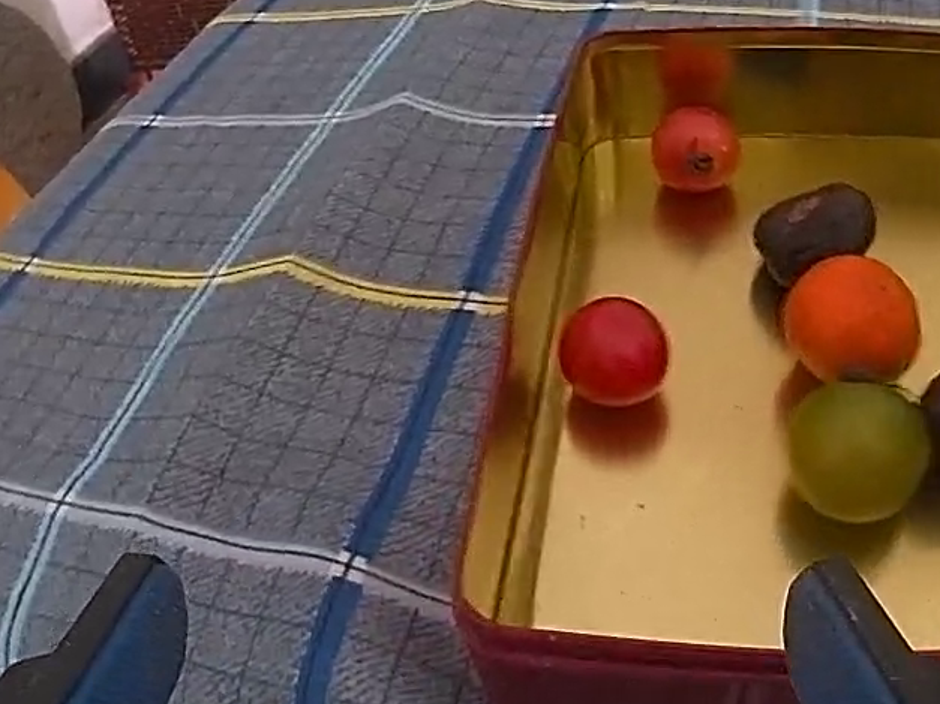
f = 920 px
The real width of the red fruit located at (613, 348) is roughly 30 millimeters.
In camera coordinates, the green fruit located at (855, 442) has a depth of 206 millimeters.
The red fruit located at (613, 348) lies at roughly 245 millimeters from the camera.
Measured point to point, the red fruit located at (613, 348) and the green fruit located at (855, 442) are 70 millimeters apart.
